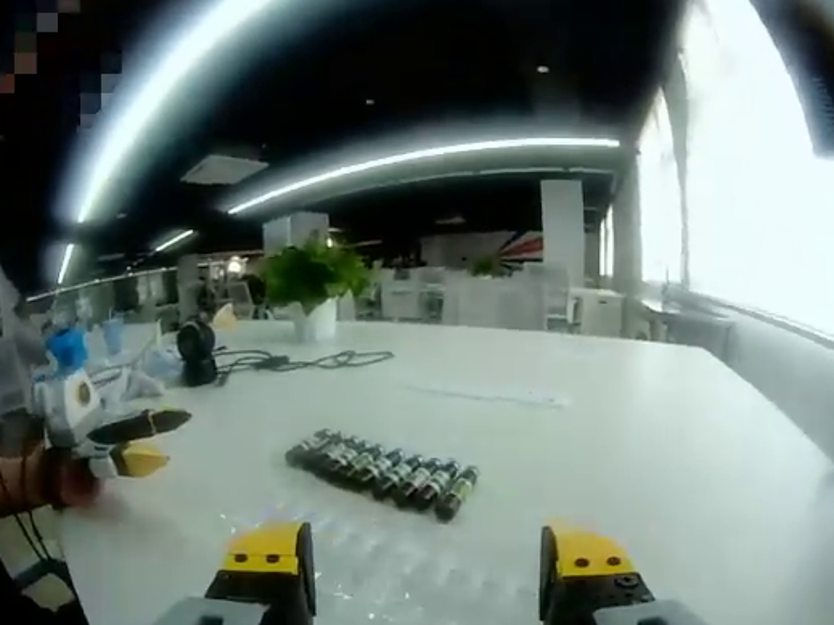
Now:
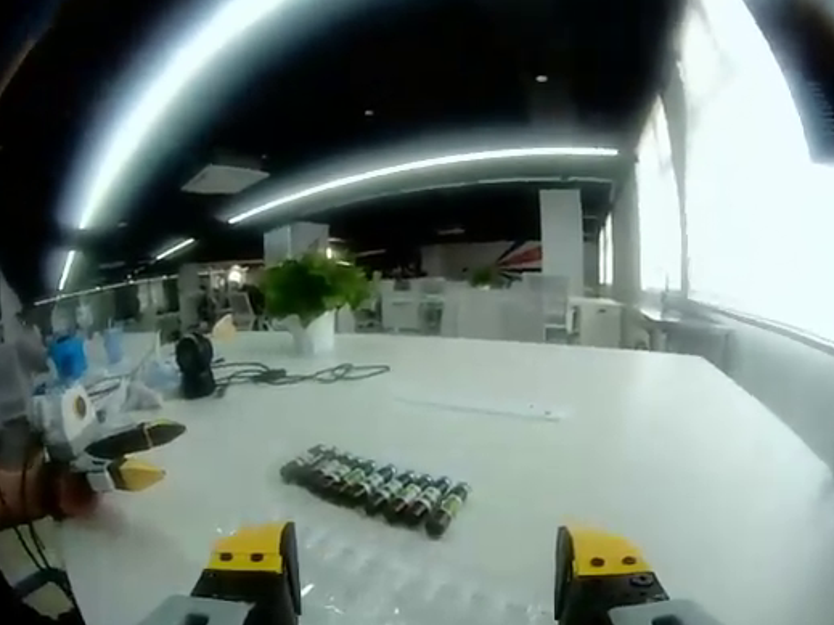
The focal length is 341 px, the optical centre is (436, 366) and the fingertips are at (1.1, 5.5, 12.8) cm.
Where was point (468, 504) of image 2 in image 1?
[477, 488]
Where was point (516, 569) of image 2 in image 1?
[526, 554]
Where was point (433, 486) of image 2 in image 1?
[441, 470]
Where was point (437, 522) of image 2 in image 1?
[447, 506]
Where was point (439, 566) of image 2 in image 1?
[448, 550]
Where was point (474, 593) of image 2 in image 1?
[485, 578]
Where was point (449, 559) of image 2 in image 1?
[458, 544]
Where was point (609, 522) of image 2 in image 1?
[600, 519]
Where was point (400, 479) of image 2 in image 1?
[409, 463]
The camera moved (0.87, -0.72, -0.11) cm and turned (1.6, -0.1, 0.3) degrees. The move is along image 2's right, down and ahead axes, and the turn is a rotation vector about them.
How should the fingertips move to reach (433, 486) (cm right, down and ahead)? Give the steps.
Match in image 1: (441, 470)
Lens distortion: small
With the camera's turn undone = (441, 470) rotated by (-1.6, 0.1, -0.3) degrees = (442, 480)
Shift in x = 442 - 433 = 9 px, too small to triangulate
Depth ~ 32.2 cm
Right of the camera ~ -0.4 cm
Down from the camera ~ 11.9 cm
From the fingertips = (right, down, depth) - fingertips = (-0.4, 11.9, 32.2) - (1.1, 5.5, 12.8) = (-1.5, 6.4, 19.4) cm
Would the fingertips close on that exact spot? no
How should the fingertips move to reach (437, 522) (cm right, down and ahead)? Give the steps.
Match in image 1: (447, 506)
Lens distortion: too large to triangulate
Depth ~ 27.4 cm
Right of the camera ~ 0.1 cm
Down from the camera ~ 13.7 cm
From the fingertips = (right, down, depth) - fingertips = (0.1, 13.7, 27.4) - (1.1, 5.5, 12.8) = (-1.0, 8.2, 14.6) cm
Would the fingertips close on that exact spot? no
